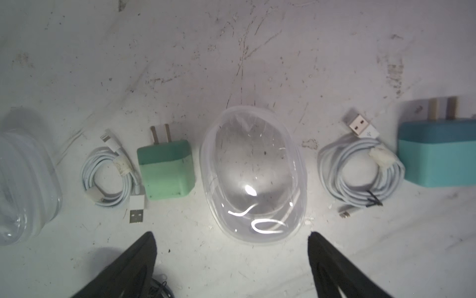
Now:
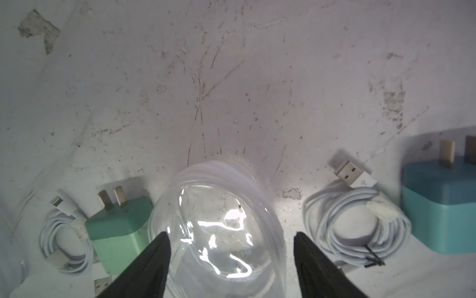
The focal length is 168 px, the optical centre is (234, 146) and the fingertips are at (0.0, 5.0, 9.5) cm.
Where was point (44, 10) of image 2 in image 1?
out of view
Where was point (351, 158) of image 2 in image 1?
[360, 114]
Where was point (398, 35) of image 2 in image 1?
[400, 22]
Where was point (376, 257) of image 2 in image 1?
[376, 199]
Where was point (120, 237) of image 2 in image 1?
[167, 162]
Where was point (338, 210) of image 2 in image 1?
[347, 156]
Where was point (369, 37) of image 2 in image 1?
[378, 21]
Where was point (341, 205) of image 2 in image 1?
[349, 152]
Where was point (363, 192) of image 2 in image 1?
[368, 141]
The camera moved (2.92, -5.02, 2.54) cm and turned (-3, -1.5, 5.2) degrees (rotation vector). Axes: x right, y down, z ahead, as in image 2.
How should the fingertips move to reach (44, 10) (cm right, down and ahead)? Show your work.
Same point in image 1: out of view, so can't triangulate
Depth ≈ 12.2 cm
Right of the camera ≈ -13.9 cm
Down from the camera ≈ -9.3 cm
Offset = (right, down, depth) − fingertips = (-13.9, -9.3, 12.2) − (0.0, 5.0, 9.5) = (-13.9, -14.3, 2.7) cm
Is that point where the fingertips would close? no
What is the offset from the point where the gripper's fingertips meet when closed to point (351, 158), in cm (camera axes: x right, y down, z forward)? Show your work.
Same point in image 1: (360, 114)
Lens distortion: small
Without the rotation = (360, 114) rotated by (3, 1.5, -5.2) degrees = (365, 92)
Disparity in y = 92 − 158 = -66 px
Pixels from centre = 92 − 146 = -54 px
Depth = (focal length × move down − pixels from centre × move ahead) ÷ disparity = (168 × (-5.02) − (-54) × 2.54) ÷ (-66) = (-843.36 − (-137.16)) ÷ (-66) = -706.2 ÷ (-66) = 10.7 cm
Right of the camera = (x − centre x) × depth ÷ focal length = (351 − 234) × 10.7 ÷ 168 = 7.5 cm
Down from the camera = (y − centre y) × depth ÷ focal length = (158 − 146) × 10.7 ÷ 168 = 0.8 cm
Offset = (right, down, depth) − fingertips = (7.5, 0.8, 10.7) − (0.0, 5.0, 9.5) = (7.5, -4.2, 1.2) cm
Is that point where the fingertips would close? no
